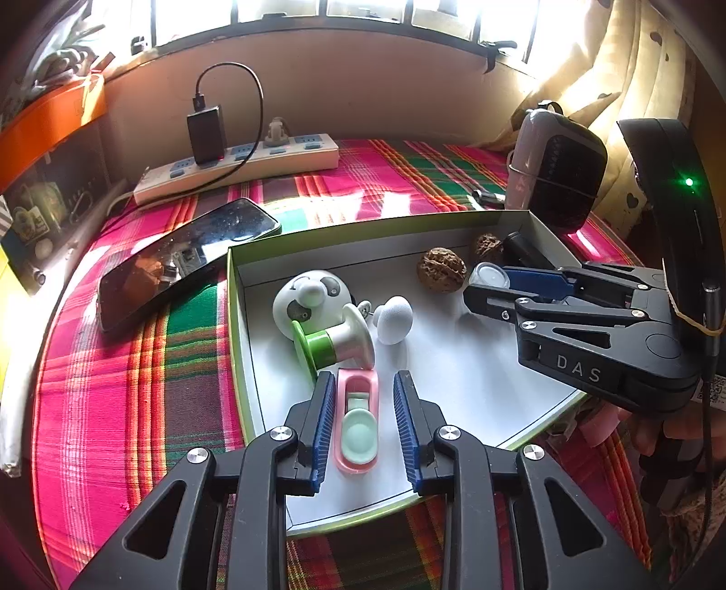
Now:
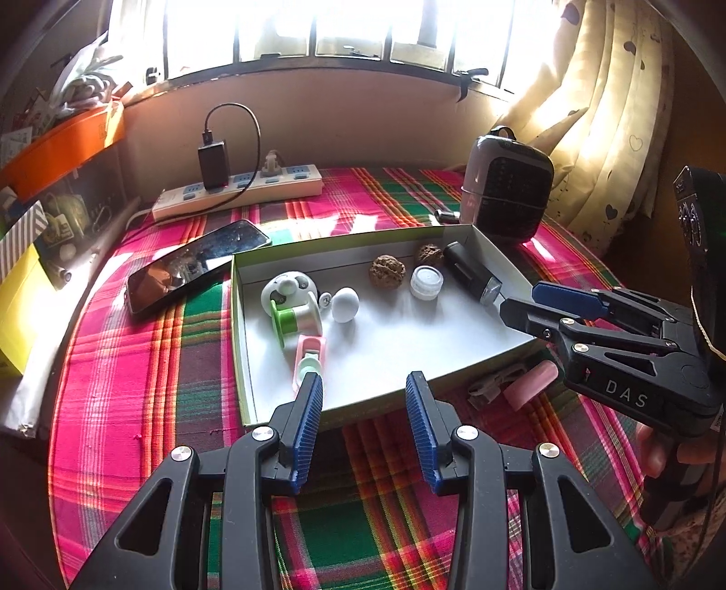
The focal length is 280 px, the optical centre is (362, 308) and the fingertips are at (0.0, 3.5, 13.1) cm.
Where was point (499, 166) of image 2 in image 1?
[555, 145]
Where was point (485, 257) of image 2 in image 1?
[545, 250]
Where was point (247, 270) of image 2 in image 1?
[249, 268]
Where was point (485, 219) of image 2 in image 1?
[538, 205]
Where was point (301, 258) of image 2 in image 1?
[324, 249]
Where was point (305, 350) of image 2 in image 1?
[349, 393]
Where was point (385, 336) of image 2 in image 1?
[445, 358]
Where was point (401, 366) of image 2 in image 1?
[471, 402]
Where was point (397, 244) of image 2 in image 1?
[446, 232]
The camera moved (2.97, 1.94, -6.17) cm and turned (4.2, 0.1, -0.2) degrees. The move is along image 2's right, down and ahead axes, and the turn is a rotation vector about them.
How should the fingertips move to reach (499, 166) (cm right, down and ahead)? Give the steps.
In image 1: (555, 145)
Lens distortion: too large to triangulate
Estimated depth ~ 25.0 cm
Right of the camera ~ 14.9 cm
Down from the camera ~ -15.5 cm
Offset = (right, down, depth) - fingertips = (14.9, -15.5, 25.0) - (0.0, 3.5, 13.1) = (14.9, -19.0, 11.9) cm
Would the fingertips close on that exact spot? no
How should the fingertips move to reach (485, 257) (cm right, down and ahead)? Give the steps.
In image 1: (545, 250)
Lens distortion: too large to triangulate
Estimated depth ~ 26.5 cm
Right of the camera ~ 12.6 cm
Down from the camera ~ -5.3 cm
Offset = (right, down, depth) - fingertips = (12.6, -5.3, 26.5) - (0.0, 3.5, 13.1) = (12.6, -8.8, 13.4) cm
Would the fingertips close on that exact spot? no
